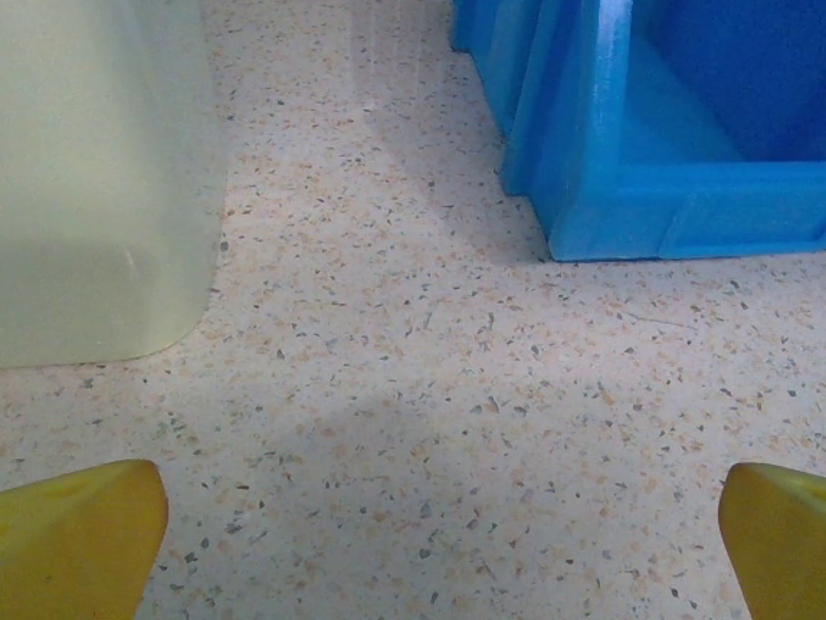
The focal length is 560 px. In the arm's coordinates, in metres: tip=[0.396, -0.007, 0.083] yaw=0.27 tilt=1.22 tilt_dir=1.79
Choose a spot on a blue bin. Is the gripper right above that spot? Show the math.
Blue bin: pixel (688, 95)
Going straight down, the gripper lands at: (406, 604)
Error right in the picture ≈ 0.152 m
Error up in the picture ≈ 0.267 m
Picture right, in the arm's axes = (cos(yaw), sin(yaw)) = (cos(0.27), sin(0.27)) = (0.964, 0.267)
Picture up, in the arm's axes = (-sin(yaw), cos(yaw)) = (-0.267, 0.964)
Move = error right × picture right + error up × picture up = 0.152 × (0.964, 0.267) + 0.267 × (-0.267, 0.964) = (0.075, 0.298) m
Target = tip + move = (0.396, -0.007) + (0.075, 0.298) = (0.471, 0.291) m
Distance to move = √(0.075² + 0.298²) = 0.307 m
Lined up (within 0.02 m)? 0.307 ≥ 0.02, so no
